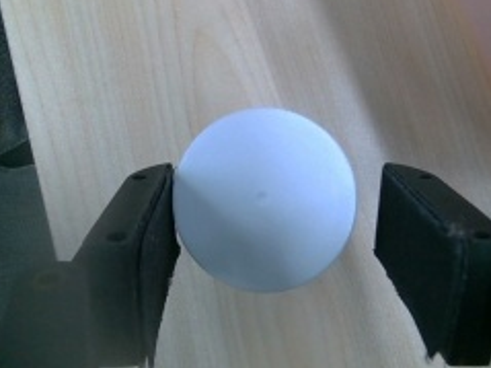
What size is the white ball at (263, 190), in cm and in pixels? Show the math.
Actual span ≈ 3.6 cm
Opposite edges: (263, 109), (263, 290)
Apparent span = 290 - 109 = 181 px
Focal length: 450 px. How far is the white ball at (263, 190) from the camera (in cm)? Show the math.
Depth = focal length × actual span / apparent span = 450 × 3.6 / 181 = 9.0 cm
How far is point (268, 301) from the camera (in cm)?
15.0
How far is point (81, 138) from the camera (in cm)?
16.2
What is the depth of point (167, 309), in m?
0.15
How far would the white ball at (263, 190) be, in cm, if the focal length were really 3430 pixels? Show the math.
Depth = focal length × actual span / apparent span = 3430 × 3.6 / 181 = 68.2 cm
